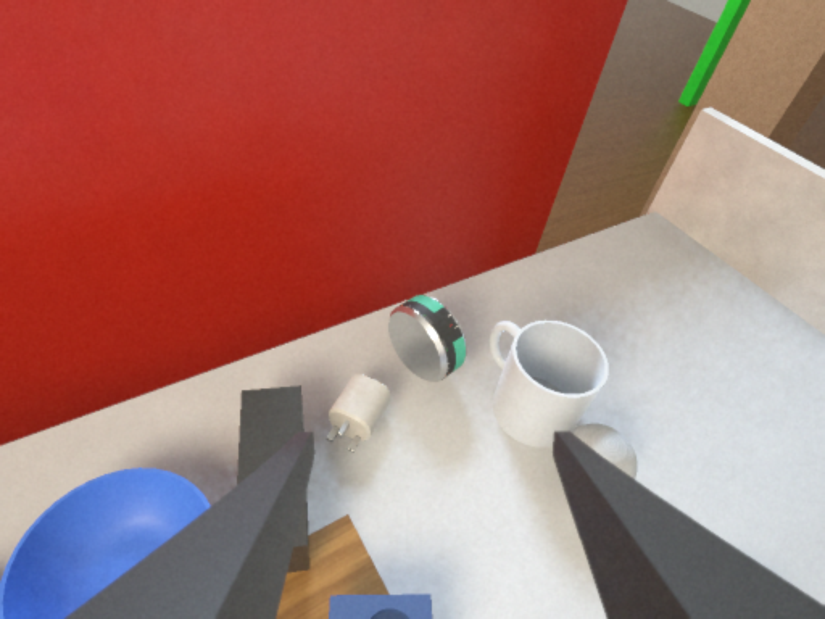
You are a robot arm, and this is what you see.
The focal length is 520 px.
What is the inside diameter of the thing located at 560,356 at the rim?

8 centimetres

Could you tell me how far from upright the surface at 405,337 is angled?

0 deg

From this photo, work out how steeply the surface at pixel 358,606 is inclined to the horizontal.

0 deg

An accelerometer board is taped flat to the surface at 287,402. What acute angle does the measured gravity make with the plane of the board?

90 deg

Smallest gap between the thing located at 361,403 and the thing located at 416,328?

5 centimetres

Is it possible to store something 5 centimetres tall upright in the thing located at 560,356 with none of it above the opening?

Yes

